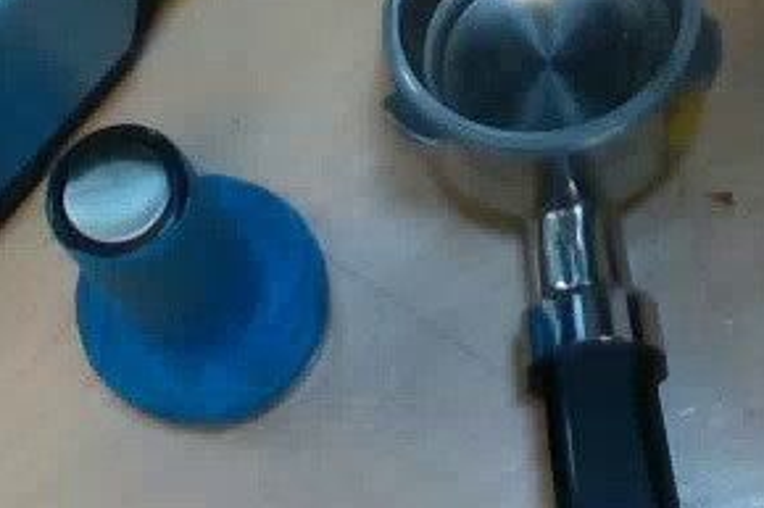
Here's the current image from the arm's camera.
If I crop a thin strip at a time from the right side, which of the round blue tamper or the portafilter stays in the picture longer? the round blue tamper
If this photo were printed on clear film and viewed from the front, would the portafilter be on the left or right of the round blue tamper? right
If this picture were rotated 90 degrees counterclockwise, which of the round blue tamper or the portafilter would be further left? the portafilter
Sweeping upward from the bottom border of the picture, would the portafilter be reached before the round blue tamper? no
